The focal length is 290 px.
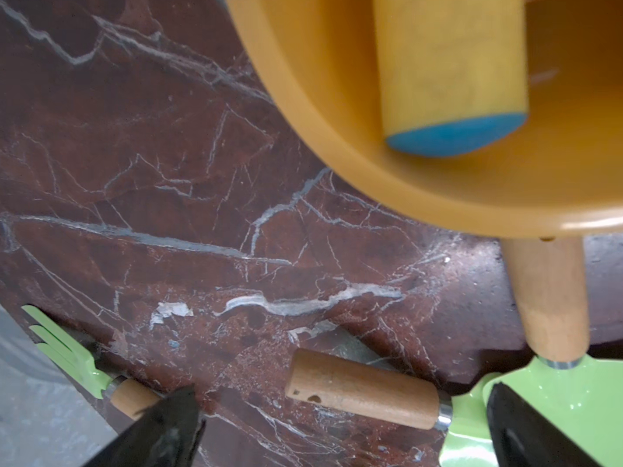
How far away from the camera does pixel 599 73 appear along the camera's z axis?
7.2cm

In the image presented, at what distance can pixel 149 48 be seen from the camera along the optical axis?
0.136m

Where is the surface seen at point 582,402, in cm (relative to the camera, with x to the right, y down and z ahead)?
(12.8, 7.5, 12.6)

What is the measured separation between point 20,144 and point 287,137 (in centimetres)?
17.7

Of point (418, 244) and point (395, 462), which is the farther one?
point (395, 462)

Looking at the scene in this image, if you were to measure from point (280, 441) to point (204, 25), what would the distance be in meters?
0.275

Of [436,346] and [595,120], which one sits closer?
[595,120]

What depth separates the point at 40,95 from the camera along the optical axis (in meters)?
0.172

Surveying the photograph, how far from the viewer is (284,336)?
0.620 ft

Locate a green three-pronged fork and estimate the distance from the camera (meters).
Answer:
(68, 353), 0.292 meters

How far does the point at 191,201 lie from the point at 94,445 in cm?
40.5

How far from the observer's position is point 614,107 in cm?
6.3

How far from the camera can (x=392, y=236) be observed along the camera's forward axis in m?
0.132

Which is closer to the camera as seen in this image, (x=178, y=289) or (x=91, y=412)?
(x=178, y=289)

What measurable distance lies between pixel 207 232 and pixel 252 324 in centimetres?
6.3

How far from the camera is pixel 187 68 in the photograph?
0.133 m

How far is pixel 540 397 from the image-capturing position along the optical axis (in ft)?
0.436

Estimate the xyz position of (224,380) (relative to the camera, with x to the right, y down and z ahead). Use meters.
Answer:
(-0.067, 0.107, 0.237)
